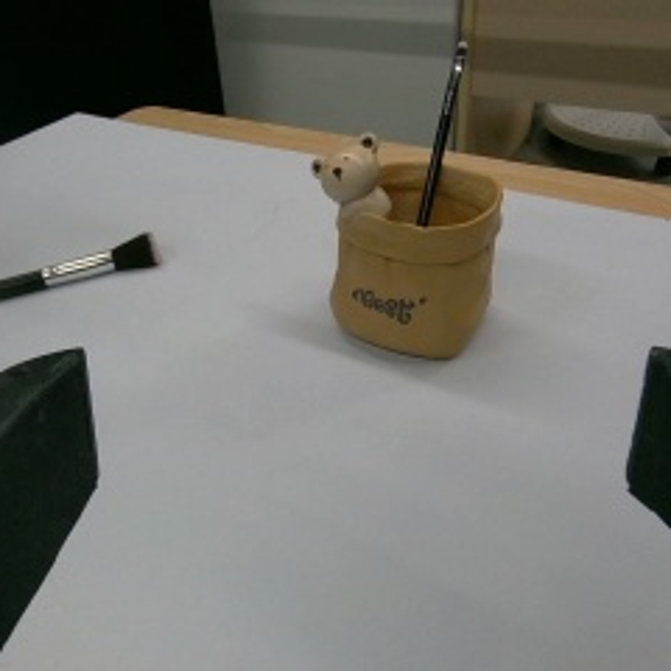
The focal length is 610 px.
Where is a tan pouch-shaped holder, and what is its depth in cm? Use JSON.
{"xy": [415, 264], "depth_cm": 27.2}
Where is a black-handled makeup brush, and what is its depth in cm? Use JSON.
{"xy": [46, 275], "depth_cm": 39.2}
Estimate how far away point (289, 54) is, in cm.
163.9
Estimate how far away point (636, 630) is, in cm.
19.7
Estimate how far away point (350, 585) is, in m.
0.22
